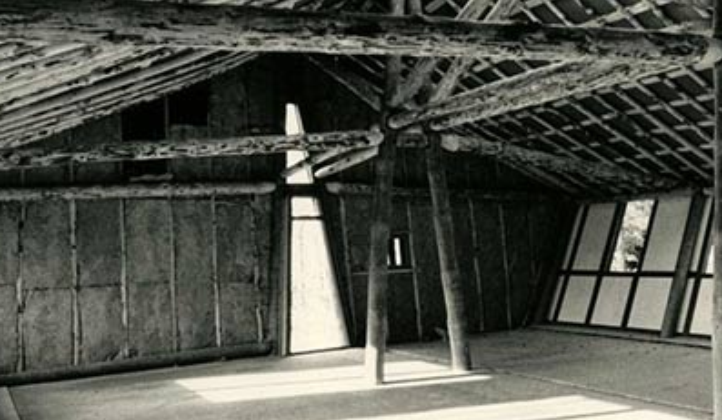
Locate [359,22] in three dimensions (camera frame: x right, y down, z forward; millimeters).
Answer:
(-1, -1191, 5655)

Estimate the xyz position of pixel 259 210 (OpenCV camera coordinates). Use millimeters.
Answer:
(-1571, -21, 14894)

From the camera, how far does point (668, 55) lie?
20.0 feet

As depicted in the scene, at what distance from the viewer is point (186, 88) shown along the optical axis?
14578 millimetres

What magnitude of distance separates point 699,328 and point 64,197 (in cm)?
973

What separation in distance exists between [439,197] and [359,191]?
386 cm

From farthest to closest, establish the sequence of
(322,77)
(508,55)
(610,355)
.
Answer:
(322,77)
(610,355)
(508,55)

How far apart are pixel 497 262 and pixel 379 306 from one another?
18.6ft

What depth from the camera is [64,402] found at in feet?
37.8

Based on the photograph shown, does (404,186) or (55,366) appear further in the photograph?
(404,186)

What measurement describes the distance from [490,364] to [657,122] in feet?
14.1

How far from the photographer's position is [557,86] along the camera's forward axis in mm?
8630

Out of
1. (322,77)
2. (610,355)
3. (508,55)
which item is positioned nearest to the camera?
(508,55)

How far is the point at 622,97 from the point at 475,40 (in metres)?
7.10

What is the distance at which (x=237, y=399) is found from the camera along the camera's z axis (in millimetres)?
10943

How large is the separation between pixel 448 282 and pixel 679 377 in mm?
3225

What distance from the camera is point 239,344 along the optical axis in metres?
14.5

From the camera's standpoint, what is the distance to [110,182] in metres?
14.0

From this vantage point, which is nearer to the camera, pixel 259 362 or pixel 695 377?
pixel 695 377

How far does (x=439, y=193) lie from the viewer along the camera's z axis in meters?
11.9

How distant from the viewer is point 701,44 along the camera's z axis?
19.7ft

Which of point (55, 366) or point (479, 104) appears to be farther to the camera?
point (55, 366)

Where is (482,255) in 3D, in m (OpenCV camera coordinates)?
(2.31, 0.86, 16.59)
